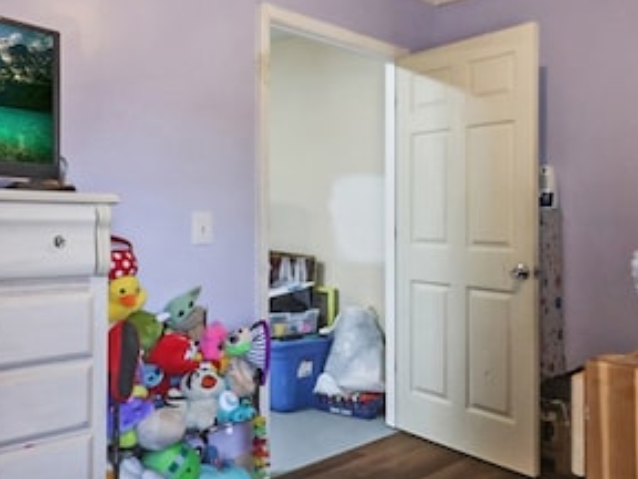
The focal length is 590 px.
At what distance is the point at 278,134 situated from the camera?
434cm

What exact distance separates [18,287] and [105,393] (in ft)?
1.29

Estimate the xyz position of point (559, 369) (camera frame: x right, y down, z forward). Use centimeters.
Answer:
(120, 64, 278)

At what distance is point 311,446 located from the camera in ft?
9.93

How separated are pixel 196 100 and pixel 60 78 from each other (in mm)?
502

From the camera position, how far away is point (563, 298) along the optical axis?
9.10 ft

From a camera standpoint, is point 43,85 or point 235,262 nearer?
point 43,85

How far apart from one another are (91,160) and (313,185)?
213 centimetres

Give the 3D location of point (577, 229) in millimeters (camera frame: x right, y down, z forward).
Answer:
(1264, -49, 2706)

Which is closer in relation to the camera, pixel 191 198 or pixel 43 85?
pixel 43 85

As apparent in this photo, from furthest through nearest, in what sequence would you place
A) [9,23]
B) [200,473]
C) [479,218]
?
[479,218] → [200,473] → [9,23]

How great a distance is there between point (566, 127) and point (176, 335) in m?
2.02

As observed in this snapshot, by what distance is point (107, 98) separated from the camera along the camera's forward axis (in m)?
2.15

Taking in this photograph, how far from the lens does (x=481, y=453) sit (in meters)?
2.78

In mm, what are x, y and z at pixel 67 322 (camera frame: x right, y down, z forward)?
(-668, 223, 1716)

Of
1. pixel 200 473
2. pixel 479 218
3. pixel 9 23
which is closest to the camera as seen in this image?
pixel 9 23

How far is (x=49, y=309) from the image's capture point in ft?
5.53

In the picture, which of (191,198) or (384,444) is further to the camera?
(384,444)

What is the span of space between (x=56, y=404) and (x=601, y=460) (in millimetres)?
1403

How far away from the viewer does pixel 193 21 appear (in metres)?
2.35

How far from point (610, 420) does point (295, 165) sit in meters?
3.51

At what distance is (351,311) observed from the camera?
12.1 ft

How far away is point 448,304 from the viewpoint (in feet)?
9.69
